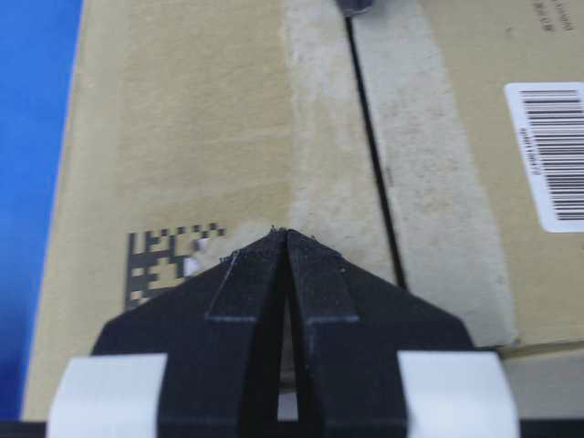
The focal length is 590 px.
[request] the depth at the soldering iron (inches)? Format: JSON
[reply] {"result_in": null}
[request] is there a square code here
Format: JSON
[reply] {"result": true}
